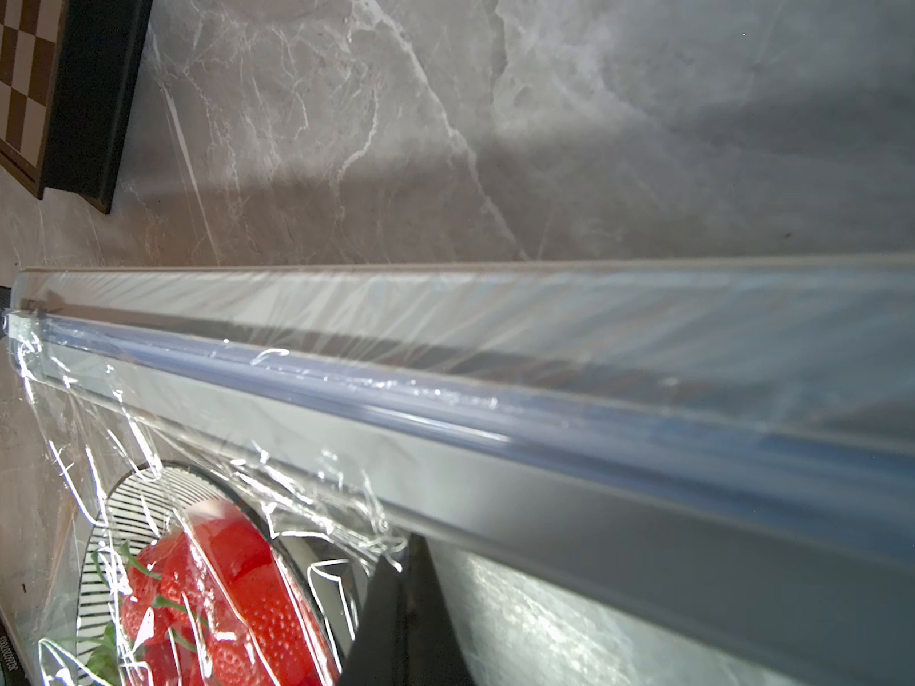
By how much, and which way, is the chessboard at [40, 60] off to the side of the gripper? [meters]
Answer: left: 0.236 m
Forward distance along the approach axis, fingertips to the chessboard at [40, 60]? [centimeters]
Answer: about 22.9 cm
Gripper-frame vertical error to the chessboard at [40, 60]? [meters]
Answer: up: 0.125 m
